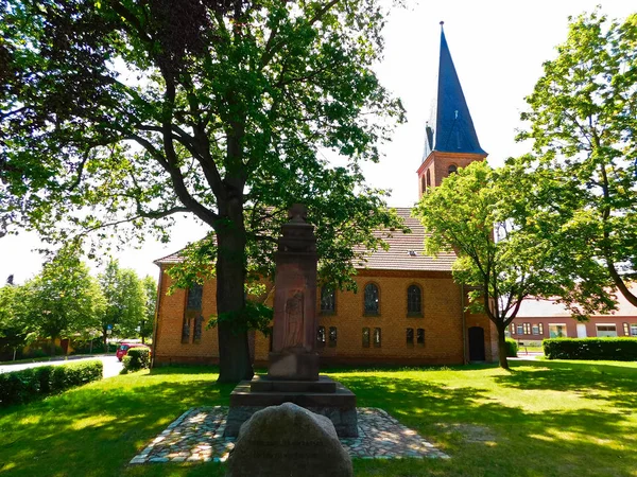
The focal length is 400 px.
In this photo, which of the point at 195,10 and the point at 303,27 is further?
the point at 303,27

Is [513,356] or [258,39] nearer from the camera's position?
[258,39]

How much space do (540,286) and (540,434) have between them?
14384 millimetres

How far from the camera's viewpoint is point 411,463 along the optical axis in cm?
591

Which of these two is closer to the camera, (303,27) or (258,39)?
(303,27)

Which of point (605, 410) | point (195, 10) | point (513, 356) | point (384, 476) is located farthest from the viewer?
point (513, 356)

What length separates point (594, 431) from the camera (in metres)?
8.11

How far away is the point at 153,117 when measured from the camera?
11.5 meters

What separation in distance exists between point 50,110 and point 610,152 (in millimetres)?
16644

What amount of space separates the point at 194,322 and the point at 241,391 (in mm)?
20188

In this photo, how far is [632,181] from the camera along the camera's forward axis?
1371cm

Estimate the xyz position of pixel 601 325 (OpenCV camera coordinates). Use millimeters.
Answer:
(38288, 11853, 54250)

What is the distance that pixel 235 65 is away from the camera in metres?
10.7

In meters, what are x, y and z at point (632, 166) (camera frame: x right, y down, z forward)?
(10.87, -2.48, 13.89)

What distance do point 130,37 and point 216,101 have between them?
2.85 meters

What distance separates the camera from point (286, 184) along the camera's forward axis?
11.9m

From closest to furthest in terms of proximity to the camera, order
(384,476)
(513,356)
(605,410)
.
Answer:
(384,476) → (605,410) → (513,356)

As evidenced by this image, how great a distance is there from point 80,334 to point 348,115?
50567 mm

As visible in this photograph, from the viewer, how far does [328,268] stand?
1645 cm

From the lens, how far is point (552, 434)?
7887 mm

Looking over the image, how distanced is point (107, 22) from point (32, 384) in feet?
38.4

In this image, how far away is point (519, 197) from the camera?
1647 centimetres

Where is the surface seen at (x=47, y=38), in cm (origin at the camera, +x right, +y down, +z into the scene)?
(-577, -425, 852)
